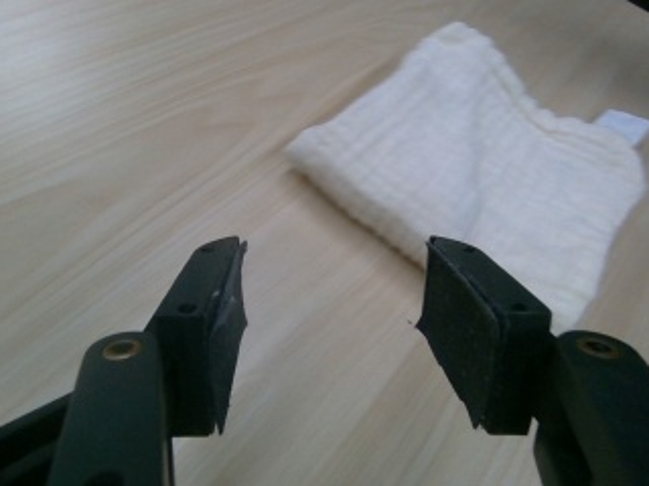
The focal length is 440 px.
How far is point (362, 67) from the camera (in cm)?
27.4
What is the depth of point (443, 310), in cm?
9.0
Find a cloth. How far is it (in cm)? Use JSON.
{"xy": [443, 158], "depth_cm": 20.9}
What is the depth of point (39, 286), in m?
0.161
